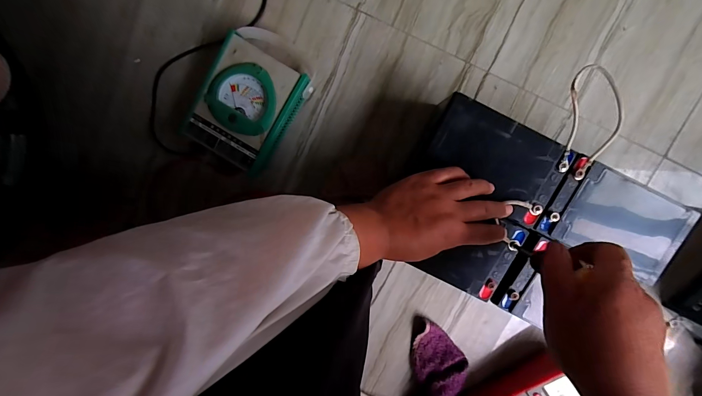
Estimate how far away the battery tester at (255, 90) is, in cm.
41.5
